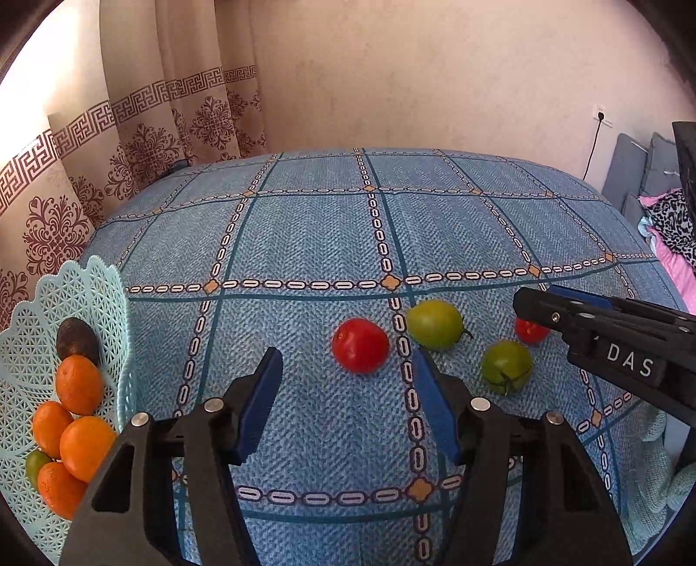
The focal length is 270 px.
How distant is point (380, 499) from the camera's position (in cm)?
9.4

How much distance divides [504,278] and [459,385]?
13.9 centimetres

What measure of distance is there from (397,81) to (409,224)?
2.811 ft

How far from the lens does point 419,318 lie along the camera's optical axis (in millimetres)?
140

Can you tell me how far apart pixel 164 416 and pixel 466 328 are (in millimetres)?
191

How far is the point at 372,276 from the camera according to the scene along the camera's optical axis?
187 mm

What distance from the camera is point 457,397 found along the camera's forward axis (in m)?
0.074

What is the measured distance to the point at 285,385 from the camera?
133 millimetres

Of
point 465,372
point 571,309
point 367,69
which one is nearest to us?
point 571,309

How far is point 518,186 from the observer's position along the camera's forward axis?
0.289 m

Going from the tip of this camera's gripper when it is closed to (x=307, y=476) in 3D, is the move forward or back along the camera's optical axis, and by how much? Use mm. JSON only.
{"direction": "back", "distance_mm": 29}

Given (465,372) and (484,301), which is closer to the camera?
(465,372)

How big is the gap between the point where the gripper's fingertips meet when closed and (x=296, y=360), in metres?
0.031

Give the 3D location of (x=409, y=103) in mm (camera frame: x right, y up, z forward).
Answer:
(235, 664, 793)

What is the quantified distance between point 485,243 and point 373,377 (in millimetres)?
152

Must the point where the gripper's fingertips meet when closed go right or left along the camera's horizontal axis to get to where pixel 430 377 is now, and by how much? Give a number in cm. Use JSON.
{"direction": "right", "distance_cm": 3.0}

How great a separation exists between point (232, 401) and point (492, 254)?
0.689 feet

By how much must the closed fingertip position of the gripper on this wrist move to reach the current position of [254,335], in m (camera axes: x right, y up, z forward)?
(-0.054, 0.005, 0.023)

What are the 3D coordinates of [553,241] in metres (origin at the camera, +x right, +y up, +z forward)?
(0.212, 0.045, 0.208)

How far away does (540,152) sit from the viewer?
2.765 ft

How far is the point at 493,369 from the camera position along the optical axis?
11.7 cm

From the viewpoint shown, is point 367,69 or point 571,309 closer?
point 571,309

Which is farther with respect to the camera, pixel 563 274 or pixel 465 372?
pixel 563 274

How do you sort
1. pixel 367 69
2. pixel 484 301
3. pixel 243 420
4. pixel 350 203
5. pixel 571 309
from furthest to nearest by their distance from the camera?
pixel 367 69
pixel 350 203
pixel 484 301
pixel 571 309
pixel 243 420

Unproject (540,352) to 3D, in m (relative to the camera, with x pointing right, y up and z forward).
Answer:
(0.129, -0.043, 0.138)

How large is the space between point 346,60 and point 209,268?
3.019 feet

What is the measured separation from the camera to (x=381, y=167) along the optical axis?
0.317 meters
